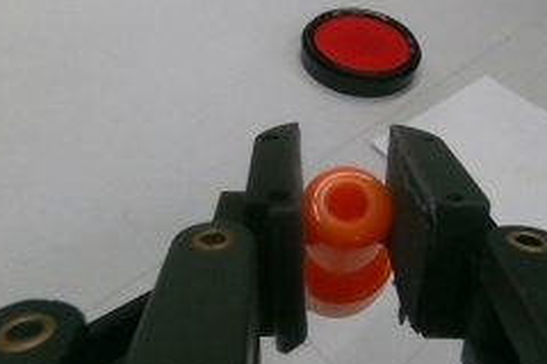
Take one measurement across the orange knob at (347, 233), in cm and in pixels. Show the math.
Real size ≈ 3.4 cm
Edge pixels: (347, 167), (347, 315)
Size in the image = 315 - 167 = 148 px
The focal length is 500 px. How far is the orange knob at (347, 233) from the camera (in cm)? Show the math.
Distance = focal length × real size / size in the image = 500 × 3.4 / 148 = 11.5 cm
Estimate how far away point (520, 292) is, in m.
0.067
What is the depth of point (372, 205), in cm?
10.5
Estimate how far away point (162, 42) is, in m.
0.279
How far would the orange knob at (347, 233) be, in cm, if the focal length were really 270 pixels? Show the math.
Distance = focal length × real size / size in the image = 270 × 3.4 / 148 = 6.2 cm
